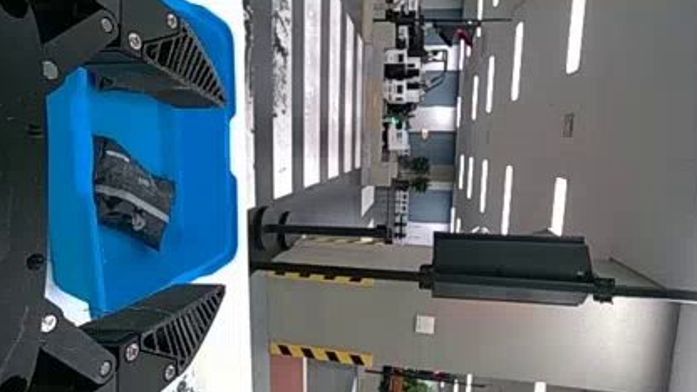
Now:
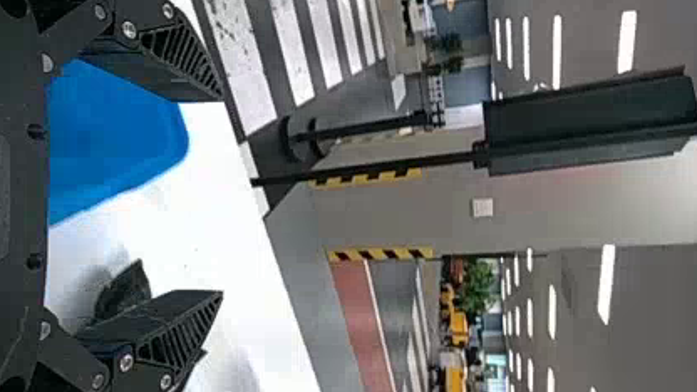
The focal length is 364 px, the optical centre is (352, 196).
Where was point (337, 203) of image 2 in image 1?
[291, 295]
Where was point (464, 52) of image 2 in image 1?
[431, 176]
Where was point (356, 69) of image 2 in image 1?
[332, 174]
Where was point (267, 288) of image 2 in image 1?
[239, 358]
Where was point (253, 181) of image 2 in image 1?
hidden
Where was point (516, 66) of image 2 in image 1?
[474, 198]
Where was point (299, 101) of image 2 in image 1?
[277, 195]
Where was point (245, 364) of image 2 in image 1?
out of view
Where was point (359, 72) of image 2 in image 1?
[335, 177]
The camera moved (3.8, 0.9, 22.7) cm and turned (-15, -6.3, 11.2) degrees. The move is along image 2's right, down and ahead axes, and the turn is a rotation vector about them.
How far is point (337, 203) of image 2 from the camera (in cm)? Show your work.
Match in image 1: (291, 295)
Lens distortion: small
With the camera's turn undone = (291, 295) rotated by (15, 6.3, -11.2) degrees = (343, 203)
Shift in x = 343 - 337 = 6 px, too small to triangulate
Estimated depth ≈ 259.0 cm
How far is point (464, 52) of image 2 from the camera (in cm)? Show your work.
Match in image 1: (431, 176)
Lens distortion: small
With the camera's turn undone = (431, 176) rotated by (15, 6.3, -11.2) degrees = (464, 54)
Shift in y = 54 - 52 = 2 px, too small to triangulate
Estimated depth ≈ 1226.4 cm
